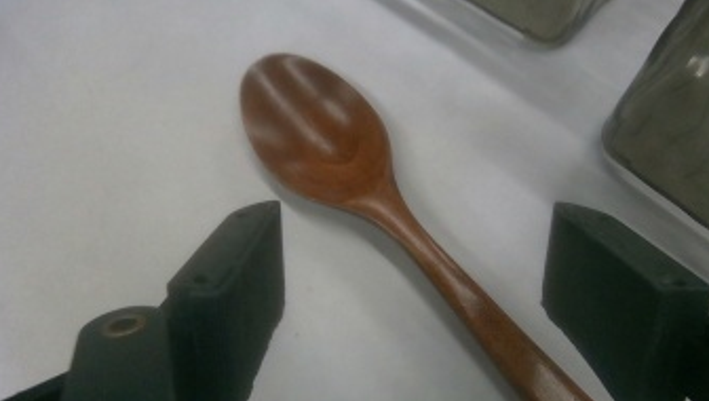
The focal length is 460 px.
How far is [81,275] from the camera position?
0.16 metres

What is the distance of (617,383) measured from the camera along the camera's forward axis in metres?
0.08

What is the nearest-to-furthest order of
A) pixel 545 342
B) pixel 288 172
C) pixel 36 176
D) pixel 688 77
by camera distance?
pixel 688 77 → pixel 545 342 → pixel 288 172 → pixel 36 176

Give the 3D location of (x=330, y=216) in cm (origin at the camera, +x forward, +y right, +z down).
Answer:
(15.7, -0.8, 0.5)

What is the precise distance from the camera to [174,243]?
163mm

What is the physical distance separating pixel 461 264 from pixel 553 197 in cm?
3.8

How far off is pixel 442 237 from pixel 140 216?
10.8 cm

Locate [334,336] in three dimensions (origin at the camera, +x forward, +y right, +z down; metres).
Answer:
(0.142, -0.006, 0.042)

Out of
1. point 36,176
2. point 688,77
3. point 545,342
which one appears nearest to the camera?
point 688,77

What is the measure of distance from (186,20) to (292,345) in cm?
14.8

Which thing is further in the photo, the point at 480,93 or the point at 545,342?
the point at 480,93

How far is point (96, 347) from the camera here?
62 millimetres

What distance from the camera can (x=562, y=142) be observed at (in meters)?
0.15

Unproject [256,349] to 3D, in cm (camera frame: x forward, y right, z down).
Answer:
(8.2, -1.7, 2.6)

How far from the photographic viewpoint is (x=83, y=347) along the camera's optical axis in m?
0.06

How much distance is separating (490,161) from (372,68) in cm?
5.9

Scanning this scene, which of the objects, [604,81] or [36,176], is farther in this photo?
[36,176]

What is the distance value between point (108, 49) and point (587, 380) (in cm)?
22.2

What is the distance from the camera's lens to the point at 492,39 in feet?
0.57

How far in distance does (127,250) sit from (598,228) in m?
0.15

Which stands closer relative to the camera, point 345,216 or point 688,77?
point 688,77

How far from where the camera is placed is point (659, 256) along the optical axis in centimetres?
7.2

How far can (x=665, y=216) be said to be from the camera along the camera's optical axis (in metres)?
0.14
